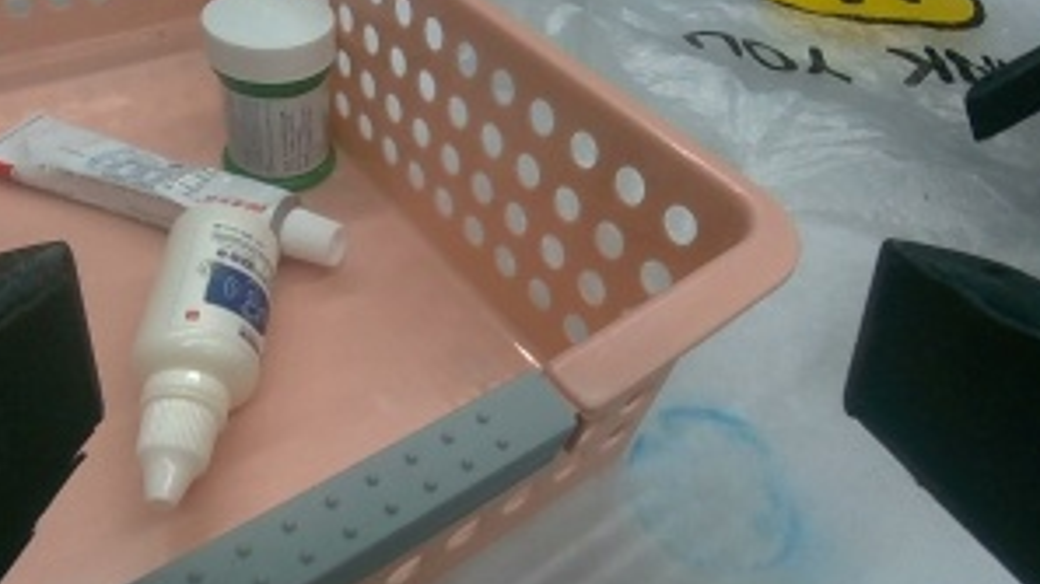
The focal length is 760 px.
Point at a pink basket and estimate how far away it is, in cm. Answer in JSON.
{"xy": [565, 243], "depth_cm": 19.1}
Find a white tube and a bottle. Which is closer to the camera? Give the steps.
White tube: pixel (50, 155), depth ≈ 24.3 cm
Bottle: pixel (201, 340), depth ≈ 17.9 cm
Depths: 17.9 < 24.3
Closer: bottle
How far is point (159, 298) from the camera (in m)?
0.189
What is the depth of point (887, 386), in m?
0.078
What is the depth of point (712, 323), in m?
0.123
